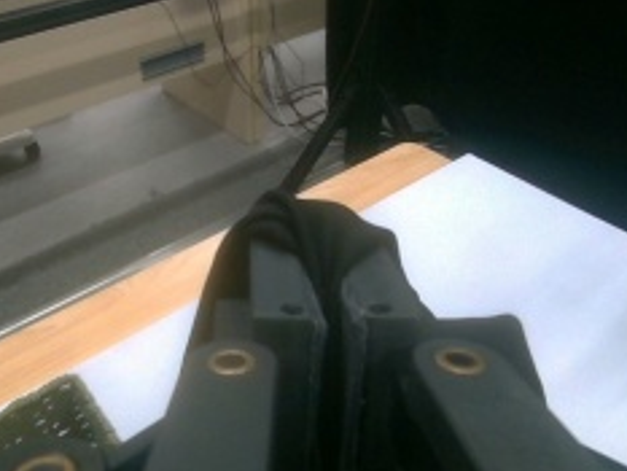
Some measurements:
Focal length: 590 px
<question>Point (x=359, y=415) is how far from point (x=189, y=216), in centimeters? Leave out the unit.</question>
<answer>166</answer>
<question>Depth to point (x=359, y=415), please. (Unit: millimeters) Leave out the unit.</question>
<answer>83</answer>
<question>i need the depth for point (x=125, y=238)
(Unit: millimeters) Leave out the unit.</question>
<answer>1614</answer>
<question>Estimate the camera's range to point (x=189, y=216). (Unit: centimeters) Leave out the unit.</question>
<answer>170</answer>
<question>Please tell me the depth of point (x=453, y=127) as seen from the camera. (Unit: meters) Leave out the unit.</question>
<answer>1.87</answer>
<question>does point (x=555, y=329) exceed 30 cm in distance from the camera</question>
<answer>Yes.</answer>
